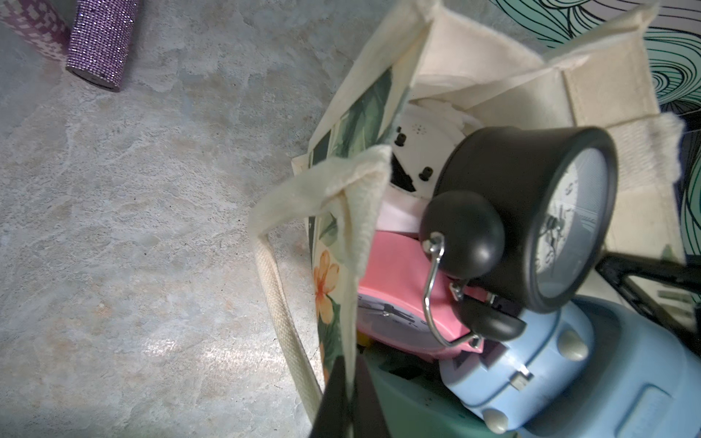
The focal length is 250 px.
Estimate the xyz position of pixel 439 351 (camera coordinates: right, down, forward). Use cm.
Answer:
(6.0, 7.7, 15.7)

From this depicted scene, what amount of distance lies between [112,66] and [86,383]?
0.291 metres

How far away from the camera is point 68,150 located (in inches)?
9.44

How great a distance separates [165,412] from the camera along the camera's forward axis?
26.7 centimetres

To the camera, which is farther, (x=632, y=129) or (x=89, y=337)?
(x=89, y=337)

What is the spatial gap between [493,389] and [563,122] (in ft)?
0.496

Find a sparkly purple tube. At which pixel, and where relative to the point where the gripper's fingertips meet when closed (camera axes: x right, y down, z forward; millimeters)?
(102,41), offset (-224, -207, 130)

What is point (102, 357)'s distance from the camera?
0.813 feet

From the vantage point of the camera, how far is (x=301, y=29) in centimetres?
31.7

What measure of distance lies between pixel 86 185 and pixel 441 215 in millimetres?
333

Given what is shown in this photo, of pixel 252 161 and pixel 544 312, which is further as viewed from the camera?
pixel 252 161

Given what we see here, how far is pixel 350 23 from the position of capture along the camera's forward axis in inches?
13.39

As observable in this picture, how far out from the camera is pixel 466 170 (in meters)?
0.115

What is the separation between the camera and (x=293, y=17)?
314 millimetres

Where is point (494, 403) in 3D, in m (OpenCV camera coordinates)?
(0.085, 0.097, 0.140)

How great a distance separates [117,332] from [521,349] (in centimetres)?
35.4

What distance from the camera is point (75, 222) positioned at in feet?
0.792

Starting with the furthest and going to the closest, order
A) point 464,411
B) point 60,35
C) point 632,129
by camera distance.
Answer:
1. point 60,35
2. point 464,411
3. point 632,129
